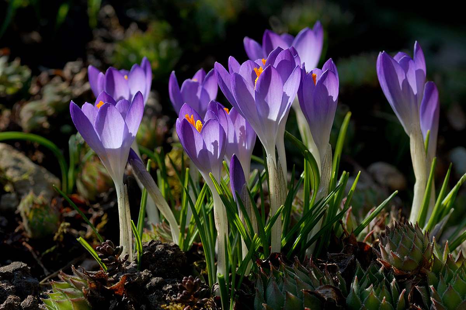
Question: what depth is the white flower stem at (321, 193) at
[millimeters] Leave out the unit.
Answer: 248

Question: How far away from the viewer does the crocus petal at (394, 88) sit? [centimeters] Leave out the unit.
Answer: 25.8

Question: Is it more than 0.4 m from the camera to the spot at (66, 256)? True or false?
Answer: False.

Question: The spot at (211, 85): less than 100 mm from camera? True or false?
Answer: False.

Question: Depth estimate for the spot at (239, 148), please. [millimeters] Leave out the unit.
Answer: 245

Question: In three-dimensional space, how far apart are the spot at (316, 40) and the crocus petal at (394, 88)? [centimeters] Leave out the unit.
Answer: 5.3

